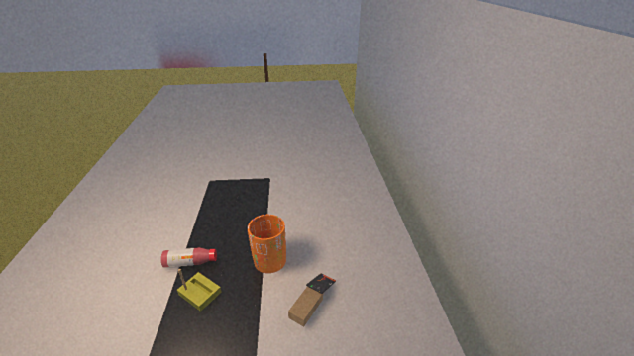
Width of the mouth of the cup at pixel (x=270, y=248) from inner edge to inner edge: 8 cm
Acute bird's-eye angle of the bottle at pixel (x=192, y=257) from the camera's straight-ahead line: 84 degrees
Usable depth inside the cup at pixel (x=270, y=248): 12 cm
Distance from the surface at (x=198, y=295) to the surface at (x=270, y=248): 19 cm
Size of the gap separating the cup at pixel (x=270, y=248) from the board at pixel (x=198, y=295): 10 cm
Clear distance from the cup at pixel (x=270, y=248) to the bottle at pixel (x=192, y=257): 10 cm
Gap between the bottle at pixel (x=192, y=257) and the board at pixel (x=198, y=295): 3 cm
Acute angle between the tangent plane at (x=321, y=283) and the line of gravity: 66 degrees
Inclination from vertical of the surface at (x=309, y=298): 90 degrees
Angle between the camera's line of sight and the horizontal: 34 degrees
